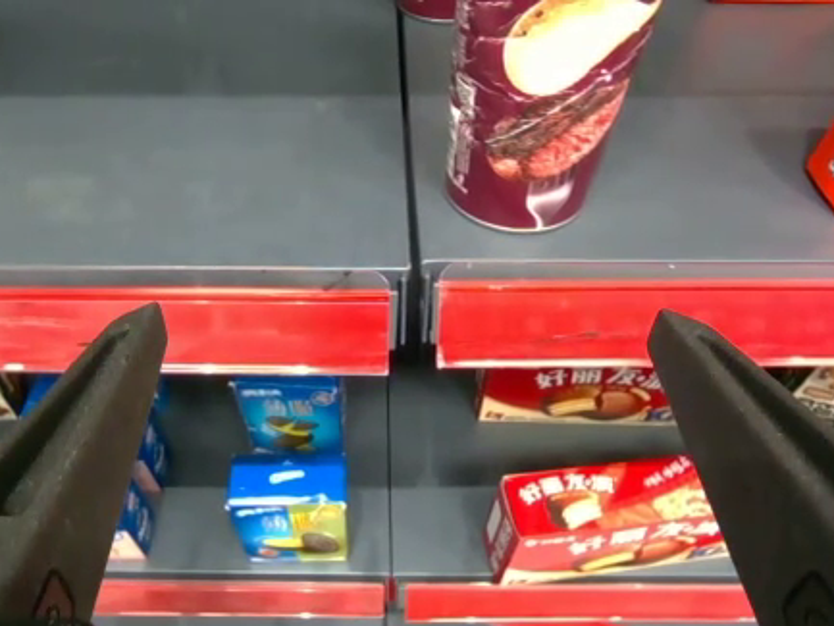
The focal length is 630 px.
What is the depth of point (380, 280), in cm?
29.5
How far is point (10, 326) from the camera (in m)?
0.287
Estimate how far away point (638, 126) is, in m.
0.332
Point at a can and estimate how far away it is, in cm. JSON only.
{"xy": [547, 54], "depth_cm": 23.1}
